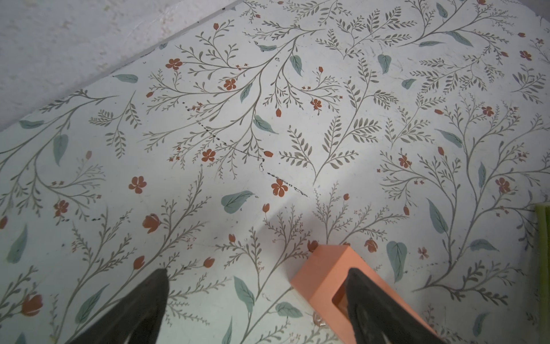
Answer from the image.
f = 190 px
**Does the orange dispenser appear on the right-hand side relative to the gripper? Reply YES or NO.**
YES

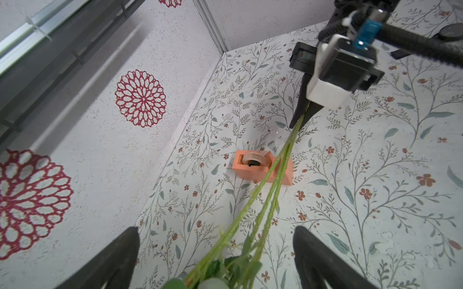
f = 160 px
**Does the orange dispenser appear on the right-hand side relative to the gripper? Reply YES or NO.**
YES

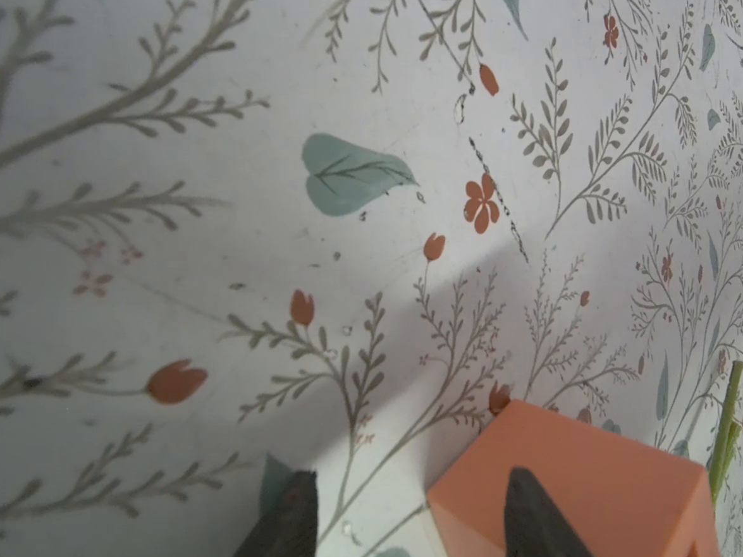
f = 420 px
**Does the orange dispenser appear on the right-hand side relative to the gripper? Reply YES or NO.**
YES

